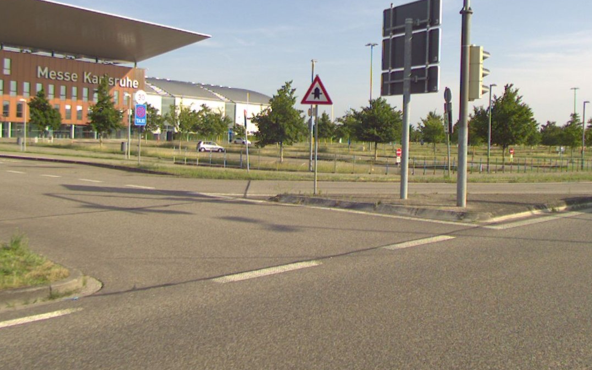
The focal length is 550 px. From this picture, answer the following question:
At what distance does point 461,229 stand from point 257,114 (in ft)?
138

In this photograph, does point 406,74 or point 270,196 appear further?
point 270,196

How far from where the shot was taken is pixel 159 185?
17.2 meters

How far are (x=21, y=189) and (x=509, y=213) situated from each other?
12.7m

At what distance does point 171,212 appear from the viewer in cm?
1135

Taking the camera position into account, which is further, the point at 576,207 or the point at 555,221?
the point at 576,207

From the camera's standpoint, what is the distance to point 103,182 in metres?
17.8

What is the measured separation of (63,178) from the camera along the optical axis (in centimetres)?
1889

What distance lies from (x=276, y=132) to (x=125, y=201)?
37688mm

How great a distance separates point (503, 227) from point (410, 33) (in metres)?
5.37

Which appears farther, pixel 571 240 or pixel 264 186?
pixel 264 186

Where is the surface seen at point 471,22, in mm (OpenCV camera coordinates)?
(3758, -3359, 11670)

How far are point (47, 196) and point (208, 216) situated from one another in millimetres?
5435

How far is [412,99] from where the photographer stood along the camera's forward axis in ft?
43.4

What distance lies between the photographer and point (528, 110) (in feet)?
177

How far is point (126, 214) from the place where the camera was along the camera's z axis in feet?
35.3

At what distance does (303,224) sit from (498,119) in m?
48.9

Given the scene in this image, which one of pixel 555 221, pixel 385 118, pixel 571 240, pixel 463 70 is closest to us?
pixel 571 240

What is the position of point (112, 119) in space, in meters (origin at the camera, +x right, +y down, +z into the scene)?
(-22.94, -7.93, 67.35)

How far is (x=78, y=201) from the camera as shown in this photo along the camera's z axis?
12.7 m

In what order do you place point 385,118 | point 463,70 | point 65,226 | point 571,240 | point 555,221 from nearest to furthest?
point 571,240
point 65,226
point 555,221
point 463,70
point 385,118

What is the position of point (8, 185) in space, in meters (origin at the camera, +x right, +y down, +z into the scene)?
(-8.74, 0.00, 16.41)

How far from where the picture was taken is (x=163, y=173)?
880 inches
